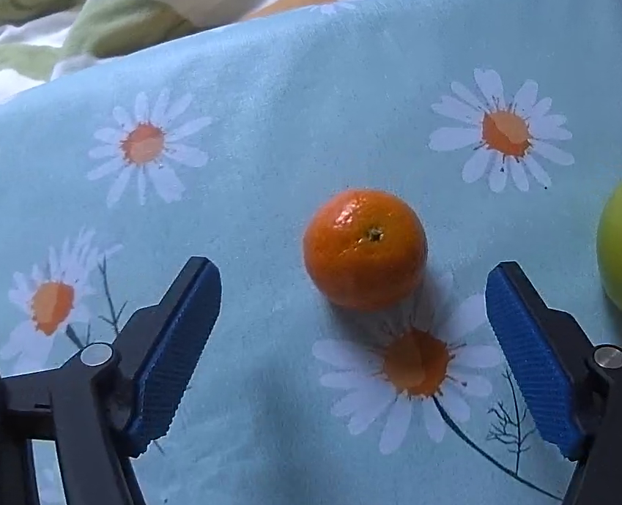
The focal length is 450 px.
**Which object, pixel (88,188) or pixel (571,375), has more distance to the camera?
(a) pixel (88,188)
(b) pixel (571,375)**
a

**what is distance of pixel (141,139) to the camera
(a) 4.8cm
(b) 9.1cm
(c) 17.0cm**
c

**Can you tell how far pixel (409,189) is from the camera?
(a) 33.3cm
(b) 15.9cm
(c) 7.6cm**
b

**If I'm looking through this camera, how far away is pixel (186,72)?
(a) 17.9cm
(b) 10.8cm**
a

